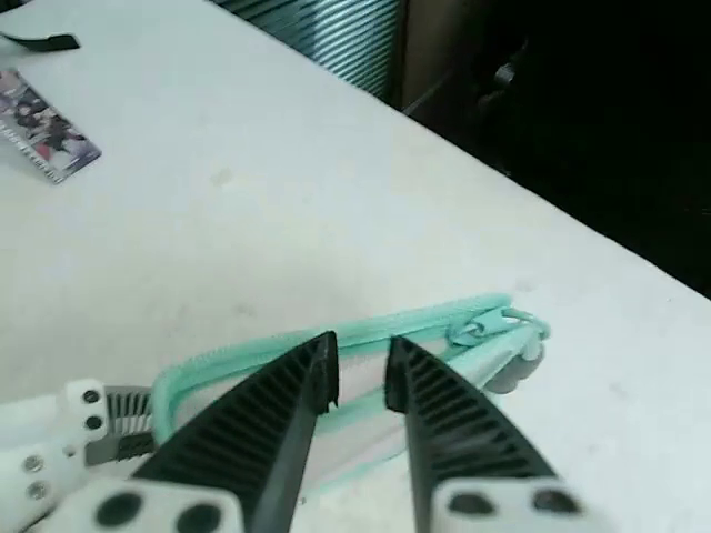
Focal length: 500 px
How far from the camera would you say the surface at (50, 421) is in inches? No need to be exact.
7 inches
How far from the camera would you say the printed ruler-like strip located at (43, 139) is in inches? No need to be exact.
17 inches
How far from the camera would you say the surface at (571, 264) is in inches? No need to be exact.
19 inches
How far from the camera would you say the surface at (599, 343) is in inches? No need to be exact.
17 inches
